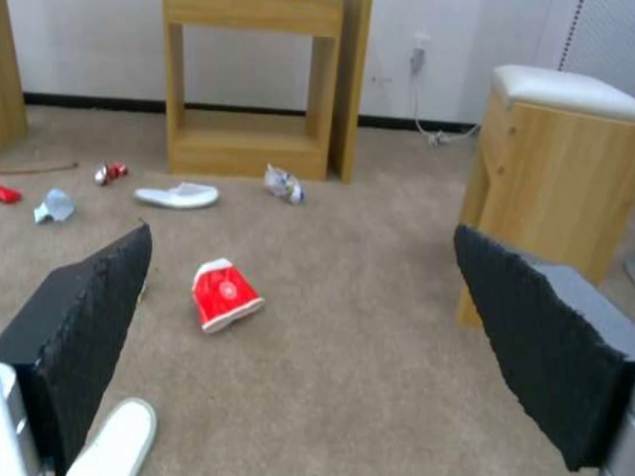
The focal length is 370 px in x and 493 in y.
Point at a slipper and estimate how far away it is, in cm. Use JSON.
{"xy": [185, 196], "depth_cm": 116.3}
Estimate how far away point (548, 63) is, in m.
1.40
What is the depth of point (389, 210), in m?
1.29
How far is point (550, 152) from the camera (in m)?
0.71
